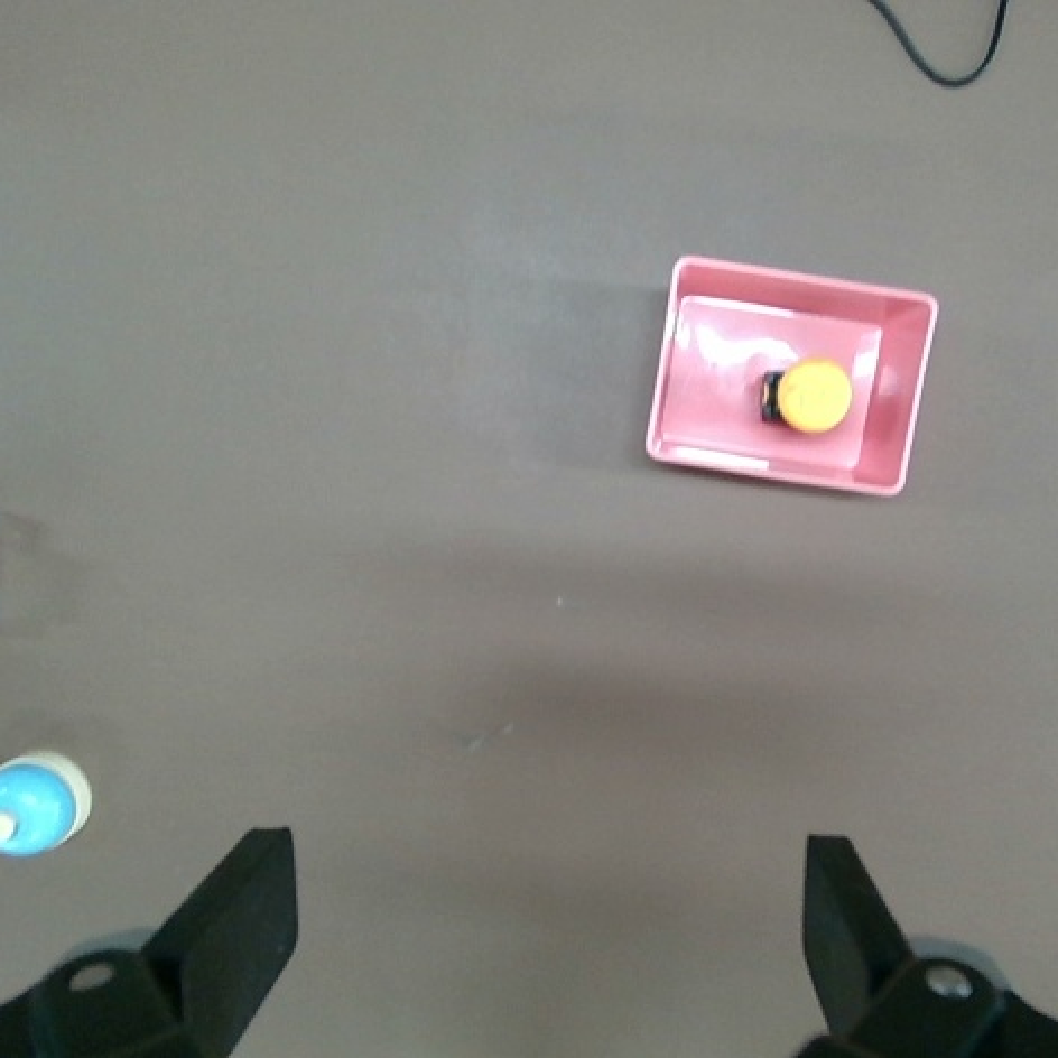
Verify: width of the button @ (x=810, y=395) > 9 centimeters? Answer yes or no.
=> no
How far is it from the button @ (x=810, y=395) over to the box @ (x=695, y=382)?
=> around 10.4 centimeters
